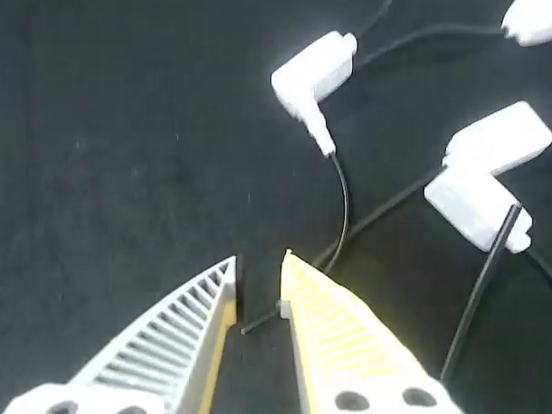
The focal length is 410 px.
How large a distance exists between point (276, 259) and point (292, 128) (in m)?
0.085

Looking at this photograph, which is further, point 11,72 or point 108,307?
point 11,72

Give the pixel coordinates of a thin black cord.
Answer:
[344,205]

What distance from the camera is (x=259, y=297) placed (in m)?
0.224

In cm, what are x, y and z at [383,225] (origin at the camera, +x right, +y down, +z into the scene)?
(6.1, 1.1, 23.7)

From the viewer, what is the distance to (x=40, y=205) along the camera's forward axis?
244 millimetres

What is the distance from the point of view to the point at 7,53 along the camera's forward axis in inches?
11.27

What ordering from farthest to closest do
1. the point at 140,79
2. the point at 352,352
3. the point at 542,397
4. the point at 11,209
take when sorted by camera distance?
the point at 140,79 → the point at 11,209 → the point at 542,397 → the point at 352,352

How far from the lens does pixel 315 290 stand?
0.365 feet

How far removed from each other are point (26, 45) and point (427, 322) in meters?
0.319

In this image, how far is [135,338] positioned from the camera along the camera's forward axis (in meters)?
0.090

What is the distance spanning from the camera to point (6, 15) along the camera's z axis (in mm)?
300

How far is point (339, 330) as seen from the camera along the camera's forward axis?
0.095 m

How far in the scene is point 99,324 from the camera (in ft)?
0.721

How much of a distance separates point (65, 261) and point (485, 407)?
0.233 metres

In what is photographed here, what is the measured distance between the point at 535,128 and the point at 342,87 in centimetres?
11.3

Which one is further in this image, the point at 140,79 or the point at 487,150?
the point at 140,79

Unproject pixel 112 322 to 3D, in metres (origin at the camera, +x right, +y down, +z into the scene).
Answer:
(-0.087, 0.062, 0.220)
